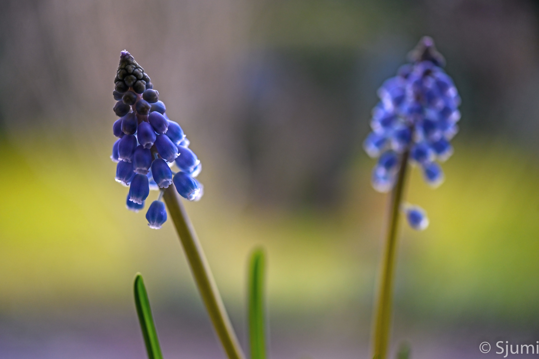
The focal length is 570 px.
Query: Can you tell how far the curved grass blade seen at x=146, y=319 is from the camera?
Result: About 123 millimetres
